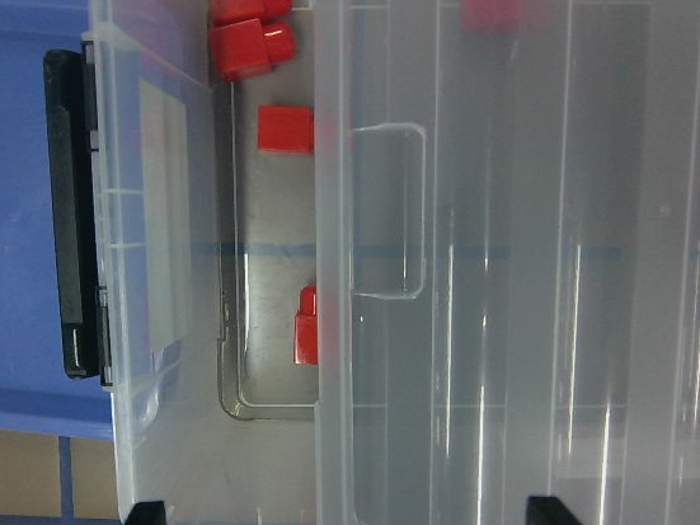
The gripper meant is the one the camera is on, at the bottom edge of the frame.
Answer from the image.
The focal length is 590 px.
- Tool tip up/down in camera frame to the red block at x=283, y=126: up
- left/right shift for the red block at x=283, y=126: left: 24 mm
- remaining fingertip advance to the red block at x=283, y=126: 270 mm
